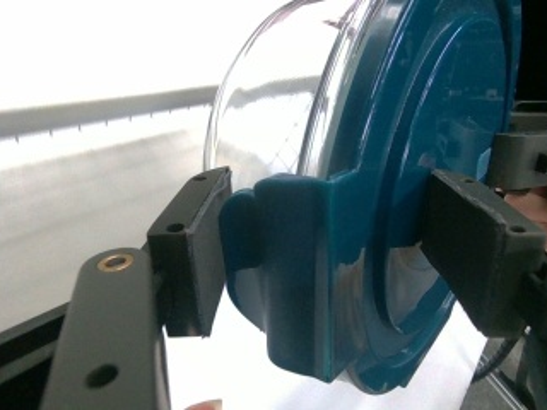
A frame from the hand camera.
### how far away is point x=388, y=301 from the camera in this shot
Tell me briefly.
Depth: 10.9cm.

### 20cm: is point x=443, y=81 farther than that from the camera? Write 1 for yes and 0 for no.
0

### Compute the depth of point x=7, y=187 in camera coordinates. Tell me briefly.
Approximately 31.1cm.

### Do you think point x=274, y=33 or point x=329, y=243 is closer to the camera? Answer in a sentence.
Point x=329, y=243 is in front.

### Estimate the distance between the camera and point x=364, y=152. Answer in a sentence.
That's 8.5cm.

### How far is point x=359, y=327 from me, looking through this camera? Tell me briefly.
Approximately 10.0cm.

